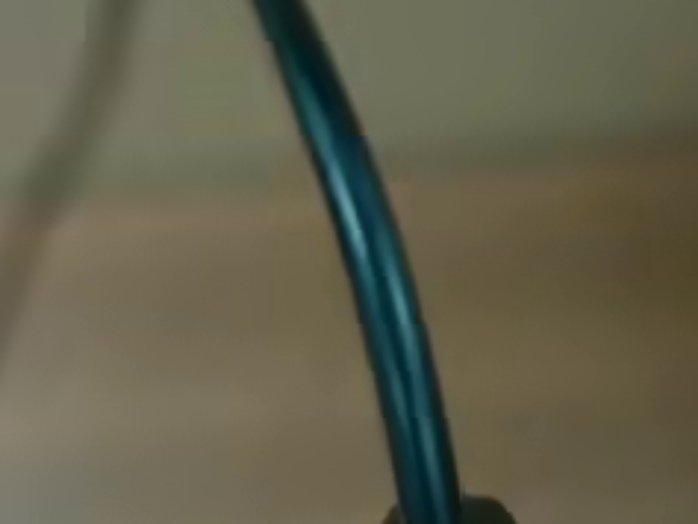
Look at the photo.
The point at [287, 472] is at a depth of 53.8 cm.
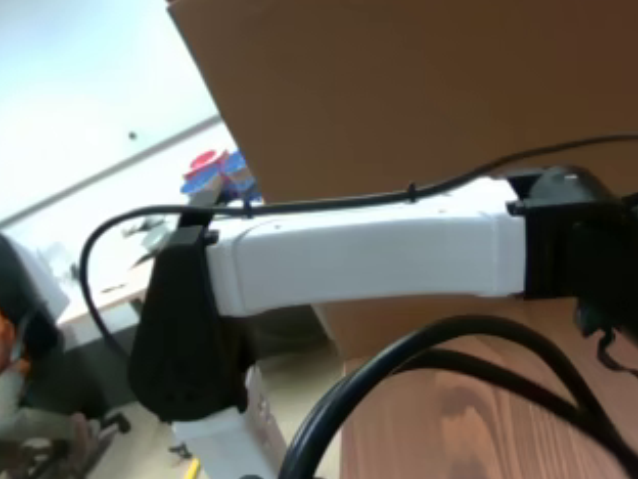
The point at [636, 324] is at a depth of 39.1 cm.
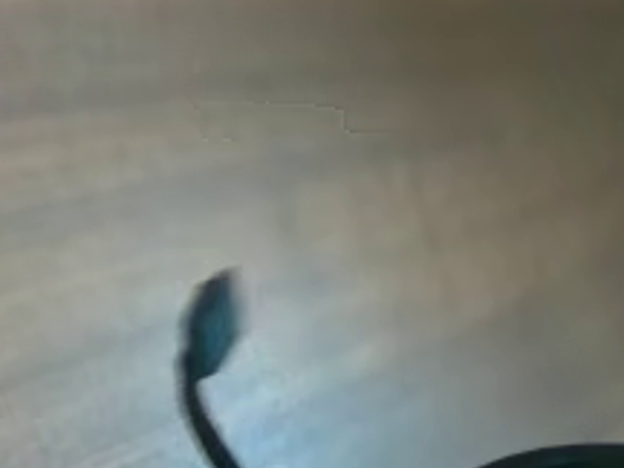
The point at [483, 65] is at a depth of 62.5 cm.
